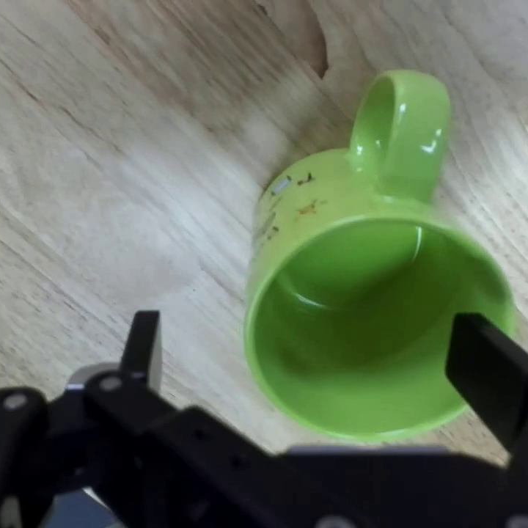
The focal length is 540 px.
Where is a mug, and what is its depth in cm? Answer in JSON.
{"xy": [366, 273], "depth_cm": 25.7}
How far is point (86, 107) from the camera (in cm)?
24.6
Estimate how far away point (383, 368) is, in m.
0.219
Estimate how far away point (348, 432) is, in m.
0.191
